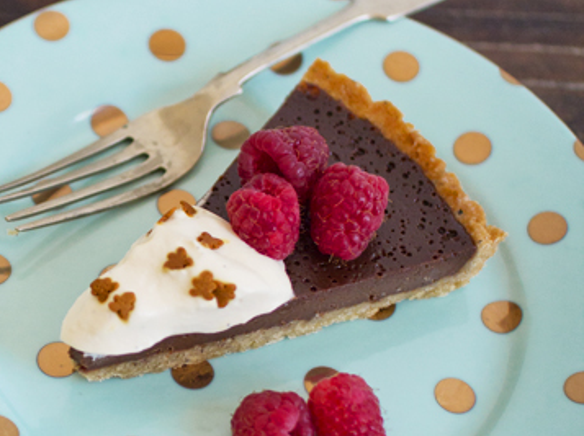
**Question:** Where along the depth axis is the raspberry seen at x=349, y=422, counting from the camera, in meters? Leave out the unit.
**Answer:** 0.331

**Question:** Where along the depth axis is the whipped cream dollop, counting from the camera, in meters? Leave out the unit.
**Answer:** 0.354

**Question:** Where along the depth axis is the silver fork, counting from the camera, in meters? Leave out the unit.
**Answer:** 0.390

